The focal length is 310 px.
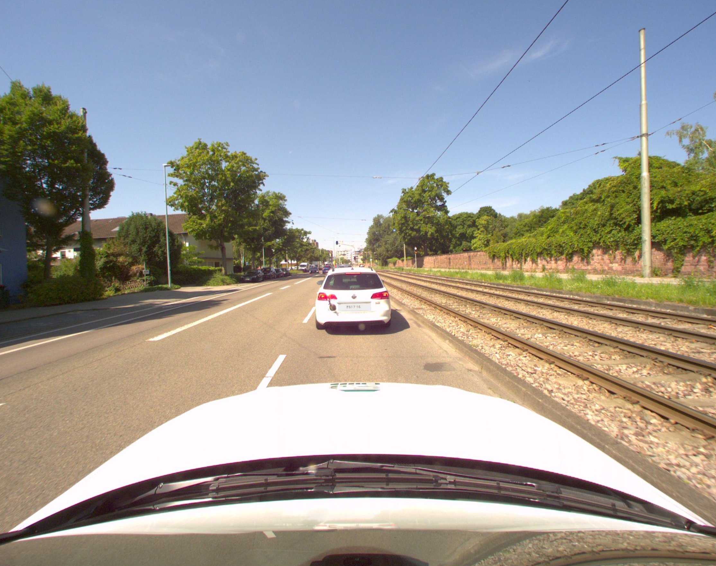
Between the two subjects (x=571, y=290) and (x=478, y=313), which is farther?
(x=571, y=290)

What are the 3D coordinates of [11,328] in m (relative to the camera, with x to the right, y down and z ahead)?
(-11.33, 1.44, 9.99)

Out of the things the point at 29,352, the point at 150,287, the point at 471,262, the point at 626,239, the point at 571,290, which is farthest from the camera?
the point at 471,262

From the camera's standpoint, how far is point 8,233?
632 inches

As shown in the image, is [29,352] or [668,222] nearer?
[29,352]

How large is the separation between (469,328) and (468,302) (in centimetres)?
441

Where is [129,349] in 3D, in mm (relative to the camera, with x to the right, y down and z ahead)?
(-4332, 1233, 5877)

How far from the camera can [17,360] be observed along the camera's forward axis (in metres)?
5.63

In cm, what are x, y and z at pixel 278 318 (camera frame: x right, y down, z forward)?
(-230, 99, 897)

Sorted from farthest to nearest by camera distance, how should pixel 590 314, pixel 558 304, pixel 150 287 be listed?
pixel 150 287 > pixel 558 304 > pixel 590 314

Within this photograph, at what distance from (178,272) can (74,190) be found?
1609cm

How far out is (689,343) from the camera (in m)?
5.37

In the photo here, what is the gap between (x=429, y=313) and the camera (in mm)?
9108

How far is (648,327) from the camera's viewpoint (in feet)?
21.2

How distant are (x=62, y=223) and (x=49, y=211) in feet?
3.54

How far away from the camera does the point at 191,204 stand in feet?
99.5

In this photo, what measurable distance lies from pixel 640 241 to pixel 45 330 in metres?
25.0

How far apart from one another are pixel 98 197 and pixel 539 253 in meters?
29.9

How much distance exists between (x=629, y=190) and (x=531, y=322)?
13735mm

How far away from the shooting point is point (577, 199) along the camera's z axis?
19.9m

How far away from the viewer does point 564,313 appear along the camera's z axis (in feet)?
27.7

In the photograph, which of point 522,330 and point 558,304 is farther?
point 558,304

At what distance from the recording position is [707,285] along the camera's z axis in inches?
357
